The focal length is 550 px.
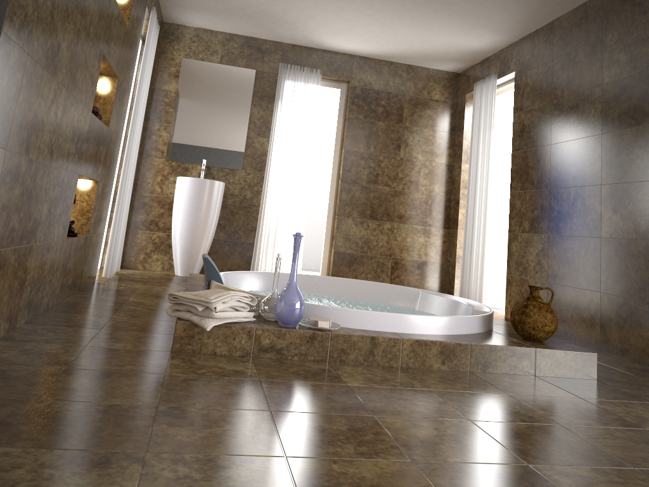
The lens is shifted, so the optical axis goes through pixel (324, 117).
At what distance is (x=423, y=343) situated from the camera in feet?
8.17

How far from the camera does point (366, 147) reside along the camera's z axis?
5.95 metres

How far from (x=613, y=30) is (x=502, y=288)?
9.55 ft

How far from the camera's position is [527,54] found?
4.95m

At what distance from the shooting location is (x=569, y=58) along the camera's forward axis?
4.33 metres

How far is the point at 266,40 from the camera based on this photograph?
5.92m

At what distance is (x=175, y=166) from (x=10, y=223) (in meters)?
3.41

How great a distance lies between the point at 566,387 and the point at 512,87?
3.67 meters

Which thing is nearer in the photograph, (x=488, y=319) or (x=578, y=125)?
(x=488, y=319)

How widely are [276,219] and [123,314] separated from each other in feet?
8.96

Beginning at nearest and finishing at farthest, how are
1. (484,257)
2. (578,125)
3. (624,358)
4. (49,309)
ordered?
1. (49,309)
2. (624,358)
3. (578,125)
4. (484,257)

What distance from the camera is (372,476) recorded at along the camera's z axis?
1.30 metres

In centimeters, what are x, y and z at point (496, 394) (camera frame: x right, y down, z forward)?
(68, 109, 216)

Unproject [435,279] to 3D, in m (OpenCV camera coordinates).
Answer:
(1.19, 1.74, 5.85)

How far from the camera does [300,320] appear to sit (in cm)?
251

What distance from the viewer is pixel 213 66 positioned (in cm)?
575

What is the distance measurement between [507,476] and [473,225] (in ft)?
13.5

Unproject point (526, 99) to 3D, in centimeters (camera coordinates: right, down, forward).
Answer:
(179, -16, 486)

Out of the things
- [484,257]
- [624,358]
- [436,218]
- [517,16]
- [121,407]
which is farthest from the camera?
[436,218]

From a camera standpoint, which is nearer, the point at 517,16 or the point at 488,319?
the point at 488,319

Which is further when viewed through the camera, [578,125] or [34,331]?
[578,125]

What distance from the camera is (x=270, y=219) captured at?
555cm

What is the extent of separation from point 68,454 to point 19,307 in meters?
1.35
